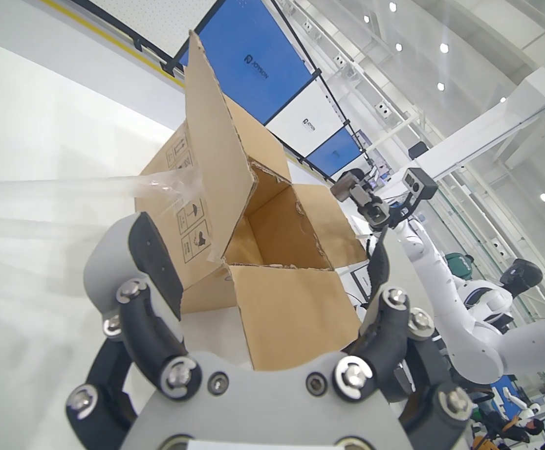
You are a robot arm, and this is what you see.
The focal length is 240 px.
Query: How distant is the box at <268, 196> from the point at <468, 438>, in feet? Digits only.
Result: 18.4
Query: I want to know how far the point at <278, 33> is from the point at <118, 3>. (Unit: feet) Digits only.
Result: 4.7
Query: how far away is the point at <142, 96> from the point at <397, 30>
(Unit: feet) Digits only.
Result: 26.5
Query: At what distance from the camera does the box at <268, 196> appear, in feet? Digits only.
Result: 1.9
Query: How far back from the lens is the point at <419, 116>, in feet? Digits only.
Result: 23.0
Query: Find the depth of the point at <43, 349>. (Unit: feet) Digits only.
Result: 0.7
